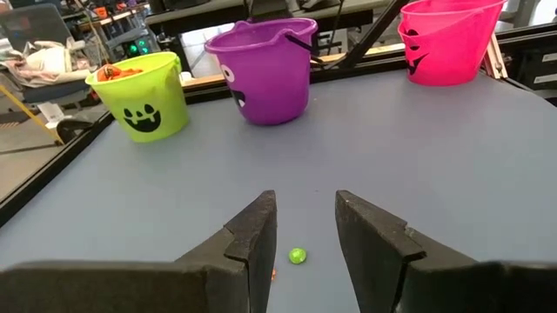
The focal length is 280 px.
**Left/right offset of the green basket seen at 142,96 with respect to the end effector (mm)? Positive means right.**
-224

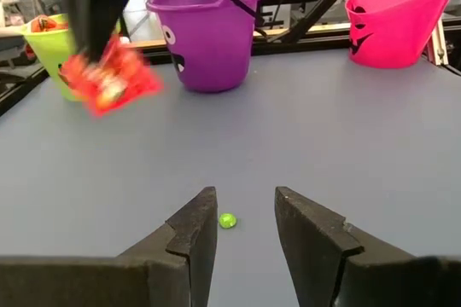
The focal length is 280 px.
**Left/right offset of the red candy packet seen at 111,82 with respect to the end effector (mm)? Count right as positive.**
-100

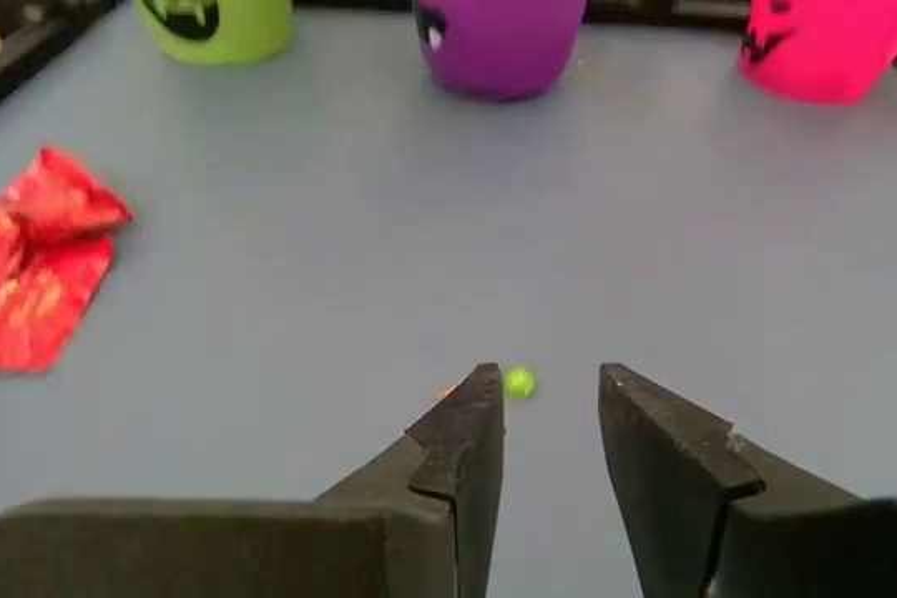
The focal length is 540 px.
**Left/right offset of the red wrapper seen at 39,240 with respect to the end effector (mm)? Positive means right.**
-251

